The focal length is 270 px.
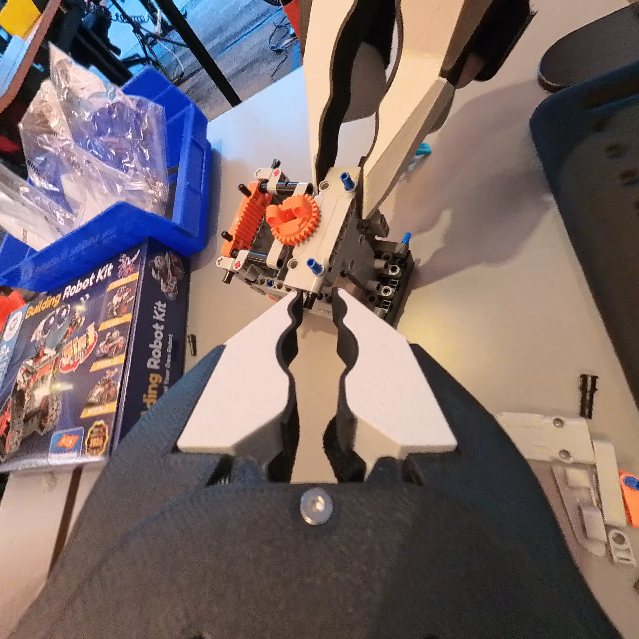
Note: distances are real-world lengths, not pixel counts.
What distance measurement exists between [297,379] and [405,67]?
20.5 cm

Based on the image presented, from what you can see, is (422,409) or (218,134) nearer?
(422,409)

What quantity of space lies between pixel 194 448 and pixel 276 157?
355 mm

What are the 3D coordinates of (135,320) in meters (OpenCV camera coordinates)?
(-0.178, 0.001, 0.259)

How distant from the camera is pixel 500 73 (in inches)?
9.17

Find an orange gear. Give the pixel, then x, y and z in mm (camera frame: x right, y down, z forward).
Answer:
(294, 221), at (-14, -52, 143)

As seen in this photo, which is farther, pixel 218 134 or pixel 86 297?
pixel 218 134

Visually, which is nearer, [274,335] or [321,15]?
[274,335]

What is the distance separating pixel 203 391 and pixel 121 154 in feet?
1.34

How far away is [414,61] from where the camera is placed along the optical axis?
0.10 meters

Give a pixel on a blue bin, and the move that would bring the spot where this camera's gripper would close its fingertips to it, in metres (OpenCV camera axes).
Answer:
(154,218), offset (-0.168, -0.087, 0.121)

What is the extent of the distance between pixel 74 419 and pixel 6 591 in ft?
0.89

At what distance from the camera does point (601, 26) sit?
201mm

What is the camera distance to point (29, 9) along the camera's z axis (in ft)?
4.94

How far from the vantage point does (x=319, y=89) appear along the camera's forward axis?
0.13 meters

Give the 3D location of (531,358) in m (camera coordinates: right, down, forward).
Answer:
(0.132, 0.025, 0.168)

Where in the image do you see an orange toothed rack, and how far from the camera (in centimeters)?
[247,221], 17.8 centimeters

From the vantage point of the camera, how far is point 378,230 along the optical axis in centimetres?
17.1

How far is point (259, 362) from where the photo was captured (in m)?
0.09

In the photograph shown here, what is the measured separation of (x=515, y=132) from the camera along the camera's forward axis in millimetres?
212
